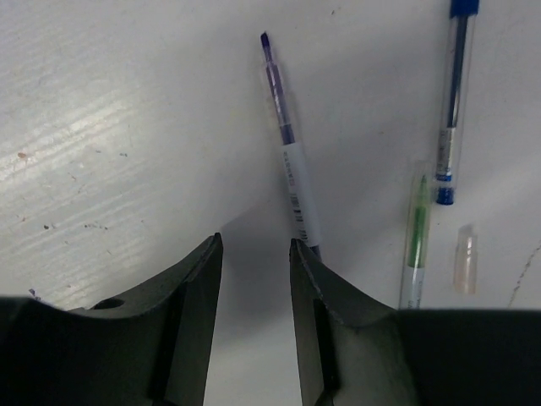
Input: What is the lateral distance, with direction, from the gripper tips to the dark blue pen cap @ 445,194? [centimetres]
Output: right by 9.2
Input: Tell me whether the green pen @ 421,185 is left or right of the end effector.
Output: right
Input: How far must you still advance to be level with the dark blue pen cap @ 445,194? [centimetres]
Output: 2.6
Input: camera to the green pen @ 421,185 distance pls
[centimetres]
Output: 16.3
